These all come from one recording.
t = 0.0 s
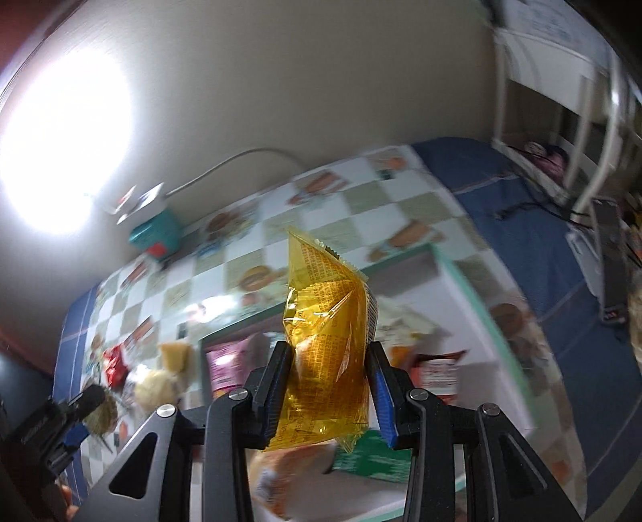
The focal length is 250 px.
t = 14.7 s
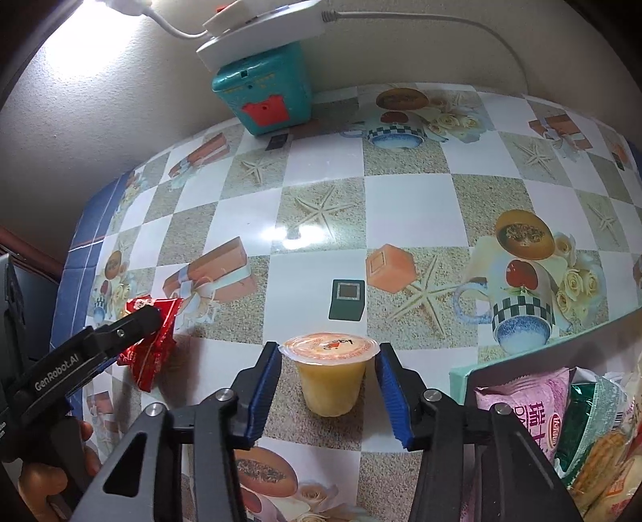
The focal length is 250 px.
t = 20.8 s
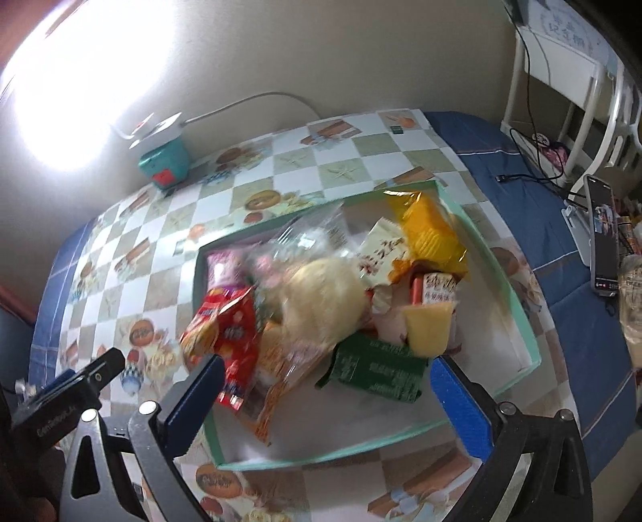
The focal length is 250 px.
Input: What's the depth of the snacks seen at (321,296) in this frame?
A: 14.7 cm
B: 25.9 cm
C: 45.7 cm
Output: A
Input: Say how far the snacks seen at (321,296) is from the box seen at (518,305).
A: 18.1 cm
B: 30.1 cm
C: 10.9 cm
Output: A
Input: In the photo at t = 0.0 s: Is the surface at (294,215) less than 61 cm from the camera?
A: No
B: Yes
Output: B
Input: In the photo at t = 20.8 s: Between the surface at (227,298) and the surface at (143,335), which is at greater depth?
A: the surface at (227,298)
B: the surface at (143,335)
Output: B
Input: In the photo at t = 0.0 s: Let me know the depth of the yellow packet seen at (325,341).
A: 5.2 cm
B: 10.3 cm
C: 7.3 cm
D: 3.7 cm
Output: B
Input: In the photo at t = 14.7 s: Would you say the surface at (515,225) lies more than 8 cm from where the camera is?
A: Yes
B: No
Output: A
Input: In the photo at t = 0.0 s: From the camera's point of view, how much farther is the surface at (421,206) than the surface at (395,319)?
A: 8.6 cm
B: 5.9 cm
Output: A
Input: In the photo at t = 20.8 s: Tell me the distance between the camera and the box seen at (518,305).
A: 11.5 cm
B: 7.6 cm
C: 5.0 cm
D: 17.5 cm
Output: D
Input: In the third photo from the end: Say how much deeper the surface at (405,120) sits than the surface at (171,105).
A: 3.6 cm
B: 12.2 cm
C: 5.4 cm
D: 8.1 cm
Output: B
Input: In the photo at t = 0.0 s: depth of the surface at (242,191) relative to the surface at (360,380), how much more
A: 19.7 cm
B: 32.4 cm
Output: B
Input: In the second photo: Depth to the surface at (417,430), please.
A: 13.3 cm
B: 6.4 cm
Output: B
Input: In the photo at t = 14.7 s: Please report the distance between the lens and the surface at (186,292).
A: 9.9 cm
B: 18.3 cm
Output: B
